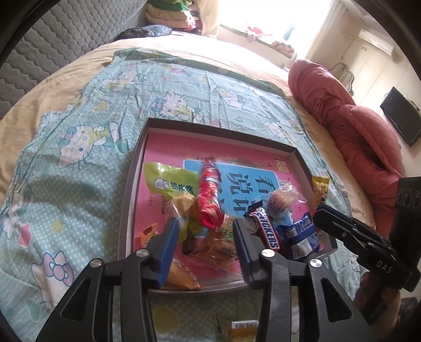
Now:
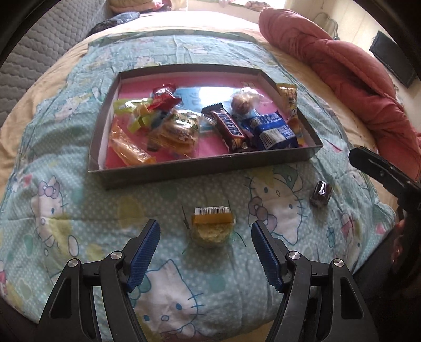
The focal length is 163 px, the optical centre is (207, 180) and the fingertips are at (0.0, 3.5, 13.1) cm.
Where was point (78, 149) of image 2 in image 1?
[91, 220]
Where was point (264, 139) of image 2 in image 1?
[295, 251]
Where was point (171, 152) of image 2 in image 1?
[217, 269]
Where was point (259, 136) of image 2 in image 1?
[290, 246]
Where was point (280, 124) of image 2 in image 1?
[310, 232]
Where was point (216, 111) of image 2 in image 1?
[257, 212]
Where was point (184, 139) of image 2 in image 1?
[234, 259]
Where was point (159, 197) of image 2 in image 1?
[196, 308]
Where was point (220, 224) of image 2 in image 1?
[251, 333]
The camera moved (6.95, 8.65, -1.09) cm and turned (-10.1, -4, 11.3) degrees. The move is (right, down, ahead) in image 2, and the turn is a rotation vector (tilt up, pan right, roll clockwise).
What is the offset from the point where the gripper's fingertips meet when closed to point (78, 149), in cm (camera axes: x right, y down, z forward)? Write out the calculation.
Same point in image 1: (91, 220)
Lens distortion: too large to triangulate
Depth: about 17.2 cm
Right of the camera: about -17.9 cm
Down from the camera: about -4.3 cm
Offset = (right, down, depth) - fingertips = (-17.9, -4.3, 17.2) - (0.0, 3.5, 13.1) = (-17.9, -7.8, 4.1) cm
If I closed now, would that point be between the fingertips? no
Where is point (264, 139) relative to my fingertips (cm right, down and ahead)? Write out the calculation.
Same point in image 1: (295, 251)
Lens distortion: too large to triangulate
Depth: about 18.7 cm
Right of the camera: about 7.1 cm
Down from the camera: about -5.1 cm
Offset = (right, down, depth) - fingertips = (7.1, -5.1, 18.7) - (0.0, 3.5, 13.1) = (7.1, -8.6, 5.6) cm
If I closed now, would that point be between the fingertips? no
